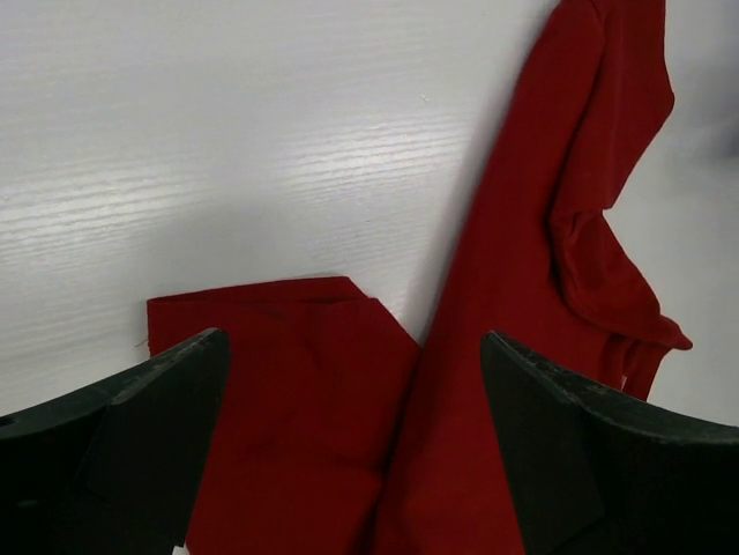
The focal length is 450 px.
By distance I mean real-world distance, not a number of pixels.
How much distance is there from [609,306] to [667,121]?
0.151m

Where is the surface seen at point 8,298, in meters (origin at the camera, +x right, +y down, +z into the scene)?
(-0.164, 0.007, 0.201)

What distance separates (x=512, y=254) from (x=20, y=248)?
25.6 cm

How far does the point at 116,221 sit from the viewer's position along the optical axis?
8.38 inches

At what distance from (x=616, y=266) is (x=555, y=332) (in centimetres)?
7.2

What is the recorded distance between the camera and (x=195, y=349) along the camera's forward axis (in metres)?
0.122

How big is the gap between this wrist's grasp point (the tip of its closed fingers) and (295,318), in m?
0.105

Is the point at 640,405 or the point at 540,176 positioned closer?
the point at 640,405

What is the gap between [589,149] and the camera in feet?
0.924

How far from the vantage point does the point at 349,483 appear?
258mm

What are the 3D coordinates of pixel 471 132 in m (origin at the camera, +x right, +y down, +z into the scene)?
(0.061, -0.094, 0.279)

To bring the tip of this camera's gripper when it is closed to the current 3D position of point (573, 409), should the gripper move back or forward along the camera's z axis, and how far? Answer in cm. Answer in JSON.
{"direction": "back", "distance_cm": 6.8}

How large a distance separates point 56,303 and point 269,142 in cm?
12.8

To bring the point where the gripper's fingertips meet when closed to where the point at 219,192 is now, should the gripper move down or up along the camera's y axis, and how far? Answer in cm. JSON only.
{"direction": "up", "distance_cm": 6.3}

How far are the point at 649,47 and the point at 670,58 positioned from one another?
1.08 inches

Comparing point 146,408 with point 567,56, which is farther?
point 567,56

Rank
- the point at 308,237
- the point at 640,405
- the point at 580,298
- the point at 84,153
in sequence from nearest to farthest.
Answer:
the point at 640,405 < the point at 84,153 < the point at 308,237 < the point at 580,298

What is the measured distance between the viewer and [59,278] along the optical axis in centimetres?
20.7

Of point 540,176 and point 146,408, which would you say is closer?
point 146,408

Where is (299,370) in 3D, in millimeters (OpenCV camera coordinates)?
(-40, 48, 250)

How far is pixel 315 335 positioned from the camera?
253 mm

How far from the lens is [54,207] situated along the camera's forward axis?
0.203 m

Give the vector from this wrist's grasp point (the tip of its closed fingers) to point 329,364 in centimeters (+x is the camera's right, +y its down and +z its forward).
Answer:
(-1.9, 2.9, 10.7)

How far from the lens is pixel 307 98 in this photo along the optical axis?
0.784 ft

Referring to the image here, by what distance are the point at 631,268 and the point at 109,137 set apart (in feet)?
1.139

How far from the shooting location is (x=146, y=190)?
0.216 metres

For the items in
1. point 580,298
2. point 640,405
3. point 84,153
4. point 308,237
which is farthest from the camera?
point 580,298
